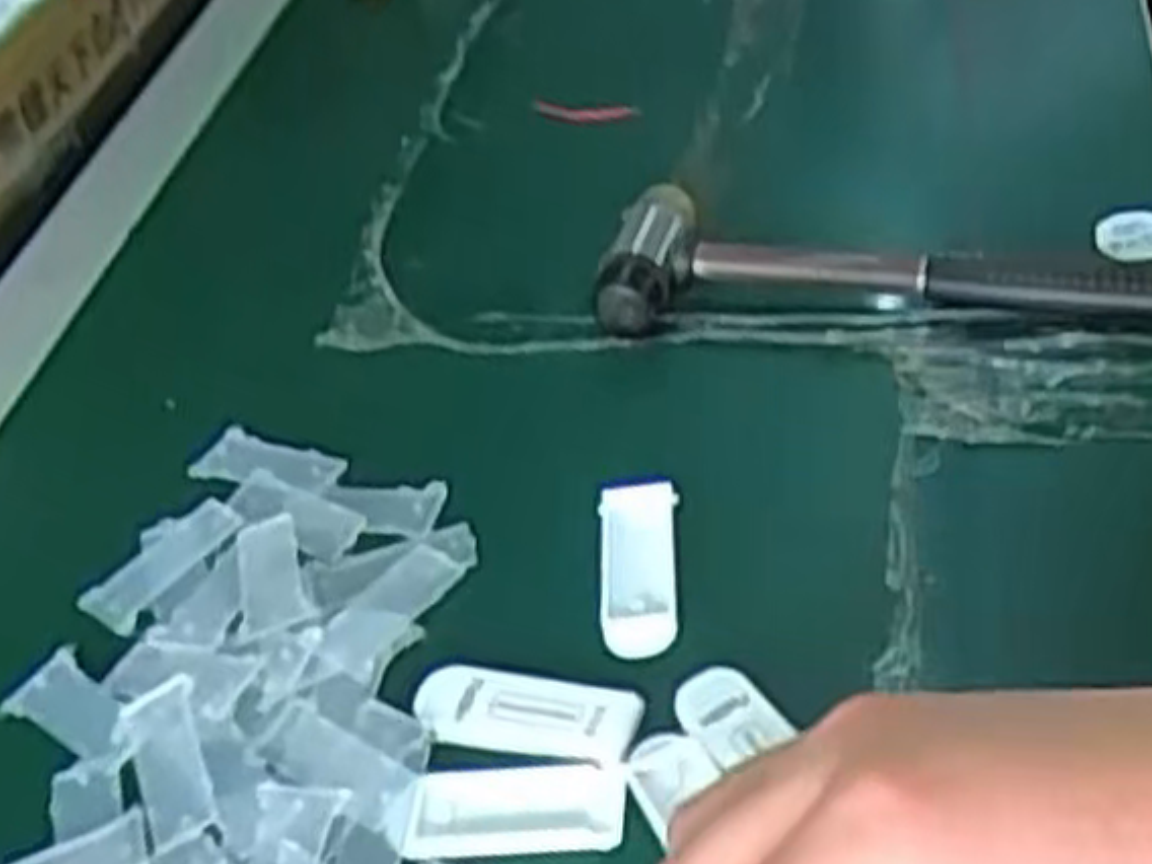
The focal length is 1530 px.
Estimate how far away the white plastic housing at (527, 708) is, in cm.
38.3
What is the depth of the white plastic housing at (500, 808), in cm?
36.5
